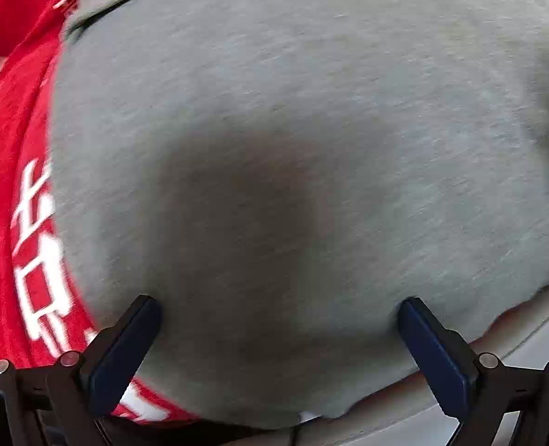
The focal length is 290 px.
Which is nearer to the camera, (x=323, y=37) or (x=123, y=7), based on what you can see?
(x=323, y=37)

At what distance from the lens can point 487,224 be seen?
0.10m

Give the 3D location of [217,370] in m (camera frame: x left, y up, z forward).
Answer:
(0.025, -0.064, 0.111)

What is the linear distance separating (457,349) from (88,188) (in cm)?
17.5

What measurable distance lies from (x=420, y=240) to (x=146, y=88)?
150 mm

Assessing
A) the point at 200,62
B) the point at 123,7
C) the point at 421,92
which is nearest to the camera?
the point at 421,92

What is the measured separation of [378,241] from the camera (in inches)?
4.11

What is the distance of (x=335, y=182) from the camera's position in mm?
109

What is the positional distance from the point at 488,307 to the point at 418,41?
130mm

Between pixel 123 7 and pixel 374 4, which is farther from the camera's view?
pixel 123 7

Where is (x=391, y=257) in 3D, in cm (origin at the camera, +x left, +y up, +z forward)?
(-4.5, -1.3, 10.3)

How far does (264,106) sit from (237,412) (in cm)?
13.9

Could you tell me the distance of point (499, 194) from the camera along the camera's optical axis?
0.316ft

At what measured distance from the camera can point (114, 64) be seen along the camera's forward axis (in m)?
0.14

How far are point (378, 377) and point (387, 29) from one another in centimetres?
16.2

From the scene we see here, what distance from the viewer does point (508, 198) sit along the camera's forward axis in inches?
3.74

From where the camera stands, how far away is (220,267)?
114mm

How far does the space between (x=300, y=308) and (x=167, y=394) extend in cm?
7.8

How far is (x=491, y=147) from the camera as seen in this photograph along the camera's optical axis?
0.320 feet

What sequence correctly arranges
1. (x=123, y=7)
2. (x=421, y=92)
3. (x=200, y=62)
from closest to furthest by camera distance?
1. (x=421, y=92)
2. (x=200, y=62)
3. (x=123, y=7)

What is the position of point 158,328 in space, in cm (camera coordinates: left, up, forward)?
(5.0, -4.6, 11.2)

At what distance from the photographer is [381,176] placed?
0.11 m

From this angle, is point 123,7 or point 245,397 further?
point 123,7
